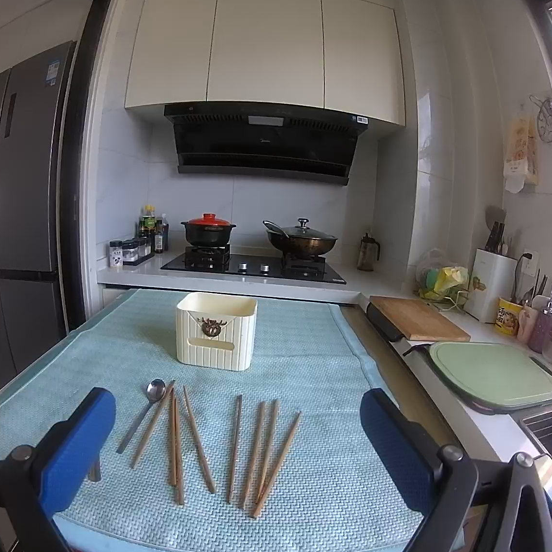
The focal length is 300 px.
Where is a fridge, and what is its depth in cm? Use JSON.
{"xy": [11, 129], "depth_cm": 89.3}
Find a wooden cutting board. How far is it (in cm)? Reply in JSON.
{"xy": [416, 321], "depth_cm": 71.7}
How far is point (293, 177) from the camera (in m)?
1.421
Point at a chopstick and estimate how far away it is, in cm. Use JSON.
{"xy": [191, 419], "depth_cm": 45.1}
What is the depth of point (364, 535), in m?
0.249
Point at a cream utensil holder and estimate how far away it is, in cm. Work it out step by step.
Location: (215, 325)
Opposite edges: (176, 327), (254, 334)
Apparent span = sqrt((254 - 176)**2 + (334 - 327)**2) = 78 px
True span ~ 16.1 cm
Distance from the camera = focal length * true span / apparent span = 300 * 16.1 / 78 = 61.9 cm
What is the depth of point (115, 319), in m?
0.827
